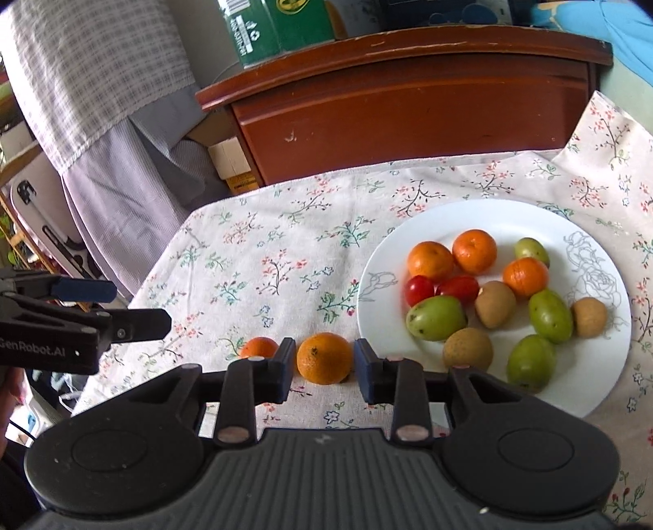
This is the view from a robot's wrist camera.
Looking at this photo, is pixel (340, 110) farther from the camera than pixel (143, 55)?
No
How far is pixel (377, 521) from where the picture was taken (meters)?
About 0.035 m
Work out how far pixel (460, 409) is from the camera's viewpoint. Report lengths in meters.
About 0.068 m
What's the camera's distance to pixel (150, 84) (meters)?
About 0.417 m
How far is it from pixel (460, 409) over to pixel (536, 354) (meters)?
About 0.094 m
Guess how far pixel (536, 354) is from the lens. Report lengths in meters.
About 0.125 m
